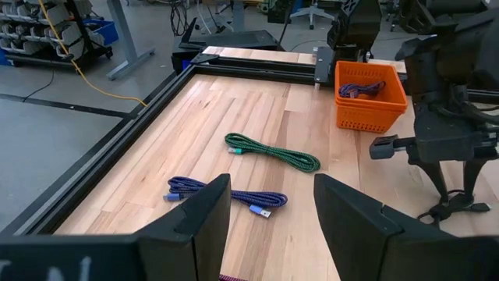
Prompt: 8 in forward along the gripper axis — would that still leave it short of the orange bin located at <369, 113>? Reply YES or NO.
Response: YES

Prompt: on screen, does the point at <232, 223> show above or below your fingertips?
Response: In the frame, the point at <232, 223> is below the fingertips.

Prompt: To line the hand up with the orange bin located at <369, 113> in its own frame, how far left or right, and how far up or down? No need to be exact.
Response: You'd move 8 in to the right and 2 in down.

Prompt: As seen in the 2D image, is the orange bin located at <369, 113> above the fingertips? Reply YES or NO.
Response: YES.

